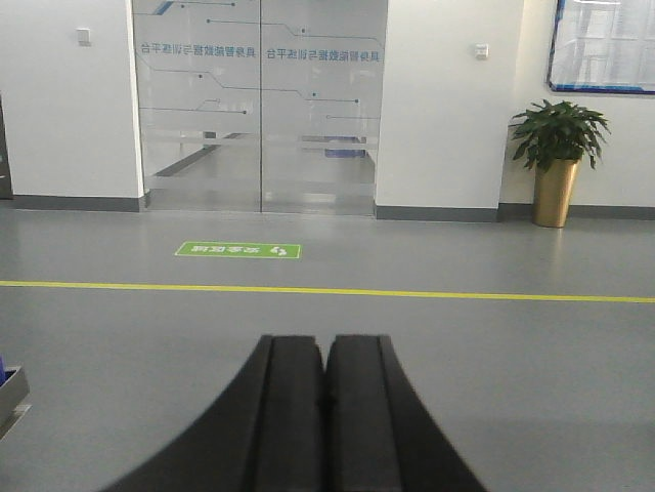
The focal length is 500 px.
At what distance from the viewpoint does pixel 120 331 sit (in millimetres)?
2033

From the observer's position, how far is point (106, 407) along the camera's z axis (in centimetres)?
156.7

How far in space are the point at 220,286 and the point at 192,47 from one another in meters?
1.969

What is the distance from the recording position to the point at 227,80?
12.001 ft

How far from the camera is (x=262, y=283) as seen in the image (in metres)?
2.561

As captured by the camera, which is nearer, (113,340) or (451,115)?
(113,340)

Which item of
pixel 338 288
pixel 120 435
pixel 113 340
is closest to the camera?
pixel 120 435

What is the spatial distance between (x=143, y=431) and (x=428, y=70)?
9.848 ft

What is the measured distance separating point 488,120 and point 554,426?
2580 millimetres

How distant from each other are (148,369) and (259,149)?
89.27 inches

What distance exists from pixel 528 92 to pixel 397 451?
13.845 ft

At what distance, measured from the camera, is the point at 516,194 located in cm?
394.1

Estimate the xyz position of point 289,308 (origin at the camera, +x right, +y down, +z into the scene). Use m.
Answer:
(-0.132, 0.381, 2.287)

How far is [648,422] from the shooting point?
1575mm

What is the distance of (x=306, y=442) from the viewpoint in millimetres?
94

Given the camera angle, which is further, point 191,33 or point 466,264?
point 191,33

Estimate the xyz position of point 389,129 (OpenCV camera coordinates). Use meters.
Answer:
(0.522, -0.694, 3.691)

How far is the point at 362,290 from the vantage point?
2.513 metres

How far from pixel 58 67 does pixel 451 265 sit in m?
3.008

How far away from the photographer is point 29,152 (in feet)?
12.172

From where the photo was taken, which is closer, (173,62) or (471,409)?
(471,409)

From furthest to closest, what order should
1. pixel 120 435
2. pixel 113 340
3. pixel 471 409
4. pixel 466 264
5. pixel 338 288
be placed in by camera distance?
pixel 466 264 → pixel 338 288 → pixel 113 340 → pixel 471 409 → pixel 120 435

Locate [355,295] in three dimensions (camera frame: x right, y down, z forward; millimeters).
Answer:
(183, 349, 2454)
